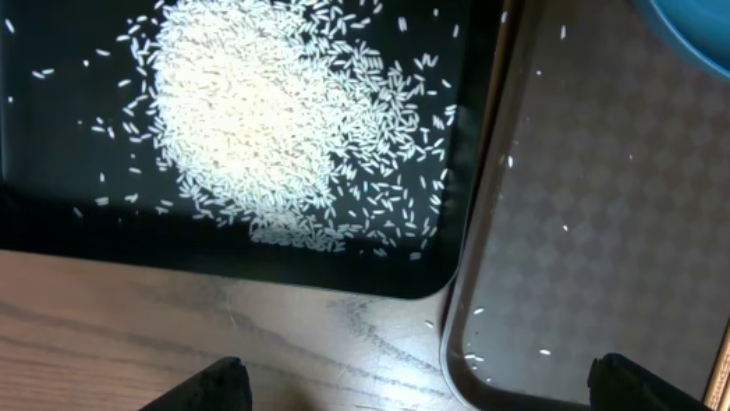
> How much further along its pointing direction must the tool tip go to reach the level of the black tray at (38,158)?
Estimated 0.169 m.
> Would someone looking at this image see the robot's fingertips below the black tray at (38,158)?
Yes.
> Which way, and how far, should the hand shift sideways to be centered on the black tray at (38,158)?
0.212 m left.
